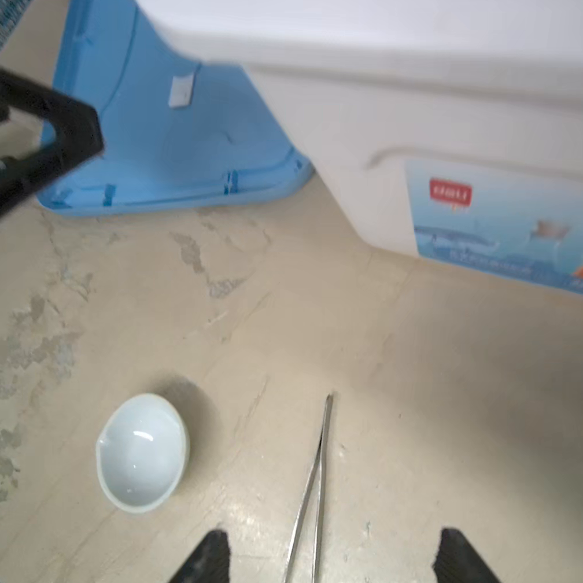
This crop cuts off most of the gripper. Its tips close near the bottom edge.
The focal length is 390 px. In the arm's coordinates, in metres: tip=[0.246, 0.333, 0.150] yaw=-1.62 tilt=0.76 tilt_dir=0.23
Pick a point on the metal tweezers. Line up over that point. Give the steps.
Metal tweezers: at (323, 442)
Spot straight below the gripper: (391, 494)
Error right in the picture ≈ -0.039 m
Error up in the picture ≈ 0.026 m
Picture right, in the arm's axes = (cos(yaw), sin(yaw)) = (cos(-1.62), sin(-1.62)) = (-0.049, -0.999)
Picture up, in the arm's axes = (-sin(yaw), cos(yaw)) = (0.999, -0.049)
Move = error right * picture right + error up * picture up = -0.039 * (-0.049, -0.999) + 0.026 * (0.999, -0.049) = (0.028, 0.038) m
Goal = tip + move = (0.246, 0.333) + (0.028, 0.038) = (0.274, 0.371) m
Distance to move = sqrt(0.028^2 + 0.038^2) = 0.047 m
Lined up before moving (within 0.02 m)? 0.047 >= 0.02, so no
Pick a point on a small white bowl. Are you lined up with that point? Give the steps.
Small white bowl: at (145, 439)
Spot straight below the gripper: (391, 494)
Error right in the picture ≈ -0.155 m
Error up in the picture ≈ 0.029 m
Picture right, in the arm's axes = (cos(yaw), sin(yaw)) = (cos(-1.62), sin(-1.62)) = (-0.049, -0.999)
Picture up, in the arm's axes = (-sin(yaw), cos(yaw)) = (0.999, -0.049)
Move = error right * picture right + error up * picture up = -0.155 * (-0.049, -0.999) + 0.029 * (0.999, -0.049) = (0.037, 0.153) m
Goal = tip + move = (0.246, 0.333) + (0.037, 0.153) = (0.283, 0.486) m
Distance to move = sqrt(0.037^2 + 0.153^2) = 0.157 m
Lined up (within 0.02 m)? 0.157 >= 0.02, so no
